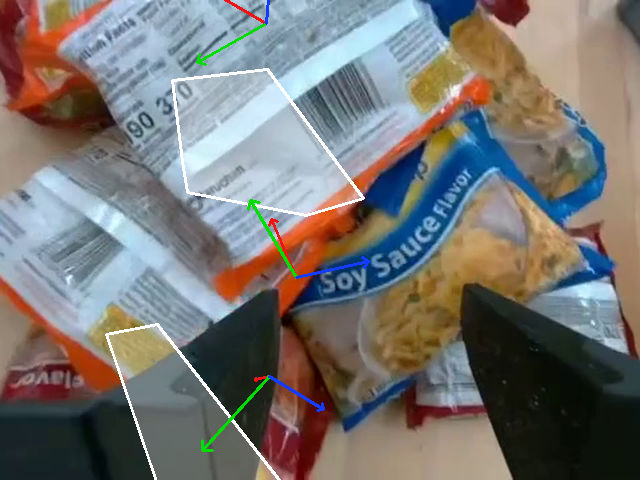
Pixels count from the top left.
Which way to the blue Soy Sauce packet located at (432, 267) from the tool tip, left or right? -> Right
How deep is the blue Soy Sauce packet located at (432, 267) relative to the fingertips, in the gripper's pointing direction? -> 6.7cm
